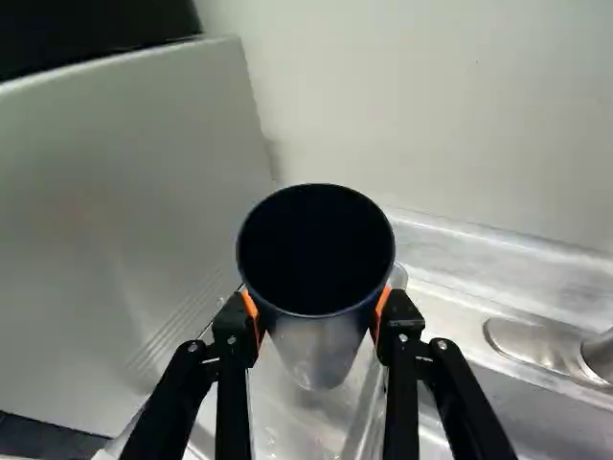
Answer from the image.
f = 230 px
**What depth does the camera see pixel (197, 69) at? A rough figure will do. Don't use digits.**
Two hundred twelve millimetres

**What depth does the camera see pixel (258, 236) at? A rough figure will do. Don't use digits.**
One hundred twenty-five millimetres

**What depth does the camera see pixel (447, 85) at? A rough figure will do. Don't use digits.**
Two hundred fifty millimetres

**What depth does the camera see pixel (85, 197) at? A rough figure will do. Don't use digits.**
One hundred sixty-four millimetres

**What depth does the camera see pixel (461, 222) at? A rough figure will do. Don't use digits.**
Three hundred forty millimetres

